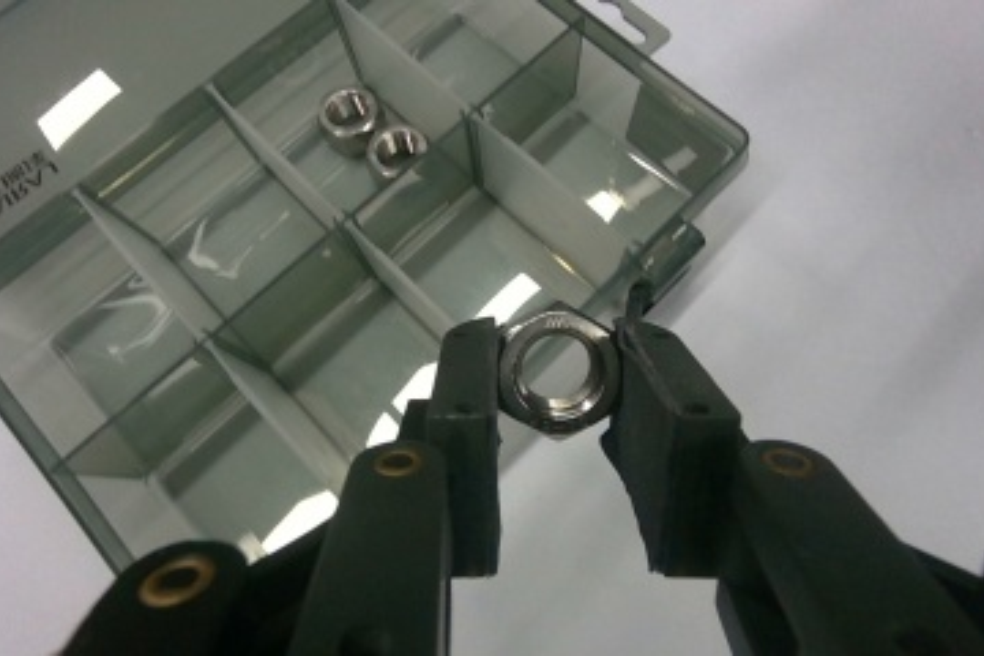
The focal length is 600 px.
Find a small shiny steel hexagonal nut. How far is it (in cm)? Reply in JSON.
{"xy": [348, 110], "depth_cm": 21.0}
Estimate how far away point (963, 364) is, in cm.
18.6
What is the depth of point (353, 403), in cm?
18.8
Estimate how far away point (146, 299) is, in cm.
20.0
